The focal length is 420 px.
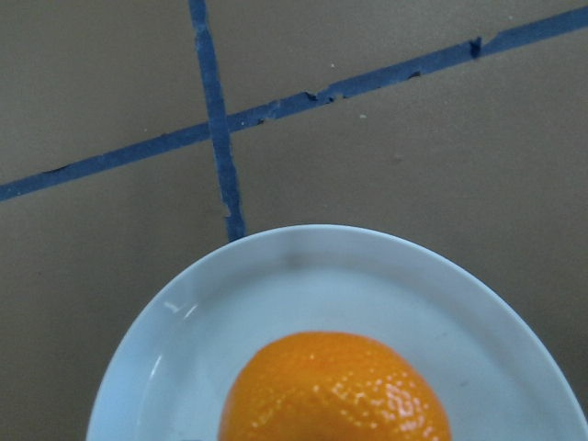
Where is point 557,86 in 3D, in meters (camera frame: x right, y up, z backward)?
(0.113, 0.057, -0.183)

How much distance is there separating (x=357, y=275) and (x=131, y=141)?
14.0cm

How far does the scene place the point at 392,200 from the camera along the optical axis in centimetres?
18.8

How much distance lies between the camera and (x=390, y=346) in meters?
0.171

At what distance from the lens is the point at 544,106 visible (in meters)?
0.182

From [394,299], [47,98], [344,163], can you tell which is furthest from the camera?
[47,98]

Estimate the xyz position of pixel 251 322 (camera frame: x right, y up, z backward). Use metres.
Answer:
(-0.019, -0.046, -0.187)

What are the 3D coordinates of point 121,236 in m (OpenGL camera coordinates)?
(-0.088, -0.009, -0.216)

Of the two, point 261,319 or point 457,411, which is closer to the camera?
point 457,411

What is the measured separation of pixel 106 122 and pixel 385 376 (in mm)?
194

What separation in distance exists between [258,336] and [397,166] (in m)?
0.097

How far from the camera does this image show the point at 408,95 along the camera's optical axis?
7.77 inches

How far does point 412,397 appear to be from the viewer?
0.472 feet

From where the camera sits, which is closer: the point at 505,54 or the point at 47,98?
the point at 505,54

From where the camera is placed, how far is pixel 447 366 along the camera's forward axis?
0.165 m

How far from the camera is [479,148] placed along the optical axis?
0.185 meters

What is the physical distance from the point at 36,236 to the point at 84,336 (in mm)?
63

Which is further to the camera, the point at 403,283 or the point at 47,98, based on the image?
the point at 47,98

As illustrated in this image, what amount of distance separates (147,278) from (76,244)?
1.83 inches

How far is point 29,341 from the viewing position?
215mm

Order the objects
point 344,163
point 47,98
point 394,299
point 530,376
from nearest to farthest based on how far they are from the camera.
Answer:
point 530,376, point 394,299, point 344,163, point 47,98

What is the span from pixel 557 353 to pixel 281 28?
0.636ft

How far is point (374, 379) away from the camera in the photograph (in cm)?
14.2
